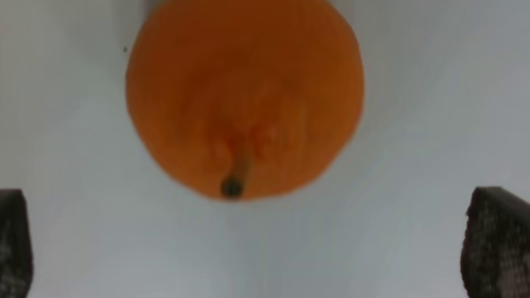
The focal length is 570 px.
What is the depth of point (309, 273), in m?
0.265
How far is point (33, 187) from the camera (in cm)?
26.1
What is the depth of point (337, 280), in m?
0.265
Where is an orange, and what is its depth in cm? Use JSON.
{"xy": [246, 83], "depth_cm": 16.5}
